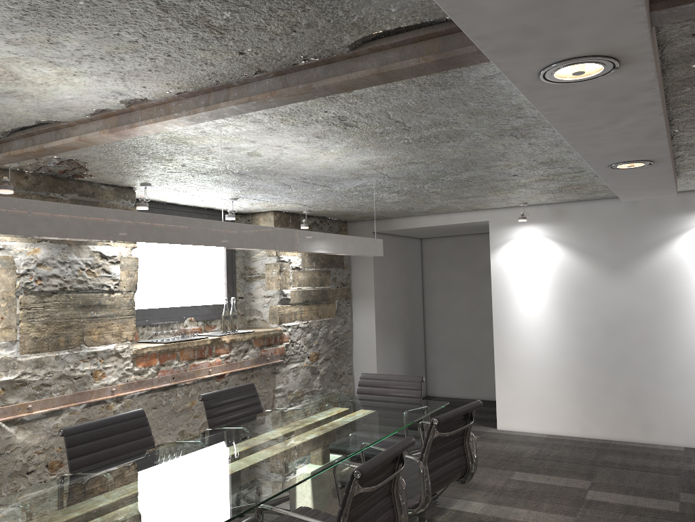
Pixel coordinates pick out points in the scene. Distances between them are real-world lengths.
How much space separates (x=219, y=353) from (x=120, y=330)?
38.3 inches

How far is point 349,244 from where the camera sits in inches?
140

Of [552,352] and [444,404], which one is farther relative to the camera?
[552,352]

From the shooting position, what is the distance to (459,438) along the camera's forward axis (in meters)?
3.08

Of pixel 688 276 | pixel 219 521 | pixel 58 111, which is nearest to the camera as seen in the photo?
pixel 219 521

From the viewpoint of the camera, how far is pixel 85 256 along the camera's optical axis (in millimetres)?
3746

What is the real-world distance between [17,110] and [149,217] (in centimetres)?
66

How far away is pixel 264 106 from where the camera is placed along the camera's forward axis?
6.69 ft

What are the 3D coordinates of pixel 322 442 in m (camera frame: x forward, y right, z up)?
(2.84, -0.12, -0.86)

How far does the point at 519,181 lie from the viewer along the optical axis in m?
4.29

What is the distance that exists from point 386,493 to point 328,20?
5.77 ft

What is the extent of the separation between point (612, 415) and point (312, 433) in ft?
11.4

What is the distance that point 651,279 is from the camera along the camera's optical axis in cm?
521

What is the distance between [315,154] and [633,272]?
3.44 metres

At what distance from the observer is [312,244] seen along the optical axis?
10.5ft

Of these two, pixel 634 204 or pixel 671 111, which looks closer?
pixel 671 111

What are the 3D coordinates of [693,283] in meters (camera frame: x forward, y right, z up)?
(5.05, 2.91, -0.19)

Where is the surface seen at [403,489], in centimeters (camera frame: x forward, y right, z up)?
(246, 23, -94)

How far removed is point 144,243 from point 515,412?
4481 mm

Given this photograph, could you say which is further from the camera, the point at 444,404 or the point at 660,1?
the point at 444,404

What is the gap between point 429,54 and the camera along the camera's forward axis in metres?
1.72

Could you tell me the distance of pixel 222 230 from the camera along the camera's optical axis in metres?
2.60

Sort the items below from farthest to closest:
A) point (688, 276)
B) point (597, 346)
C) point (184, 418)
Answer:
point (597, 346) → point (688, 276) → point (184, 418)
